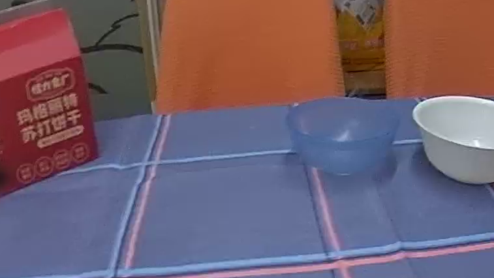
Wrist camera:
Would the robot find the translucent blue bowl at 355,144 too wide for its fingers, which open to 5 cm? Yes
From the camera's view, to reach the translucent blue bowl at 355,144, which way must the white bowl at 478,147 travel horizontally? left
